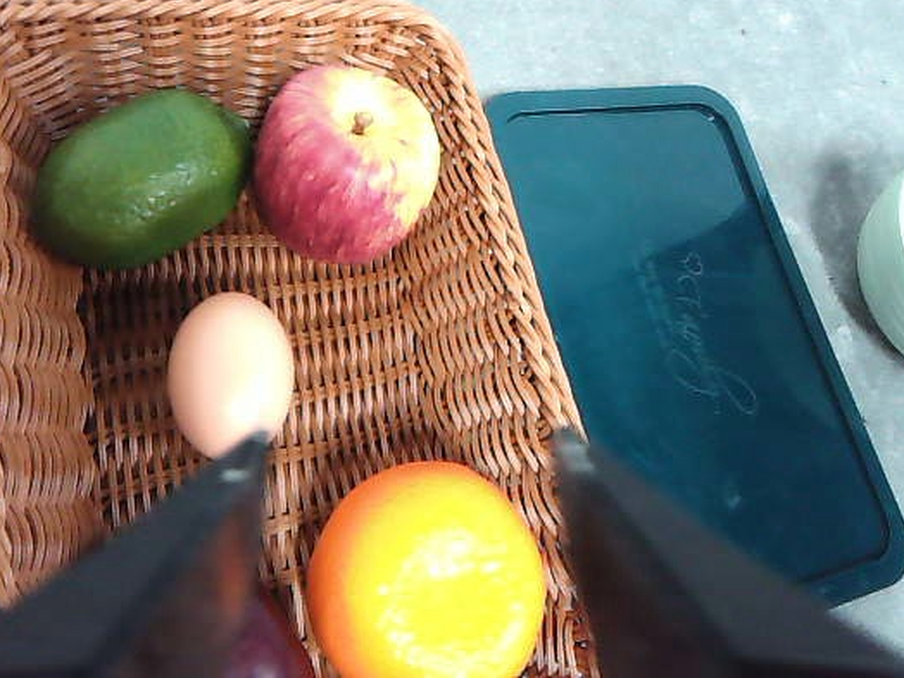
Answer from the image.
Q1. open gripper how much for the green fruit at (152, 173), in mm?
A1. 52 mm

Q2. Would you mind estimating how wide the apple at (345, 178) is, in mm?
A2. 66 mm

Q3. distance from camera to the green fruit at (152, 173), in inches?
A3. 10.6 in

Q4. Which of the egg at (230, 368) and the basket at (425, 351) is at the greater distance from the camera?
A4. the basket

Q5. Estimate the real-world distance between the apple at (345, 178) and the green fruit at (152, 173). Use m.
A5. 0.066 m

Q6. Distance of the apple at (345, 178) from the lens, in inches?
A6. 10.9 in

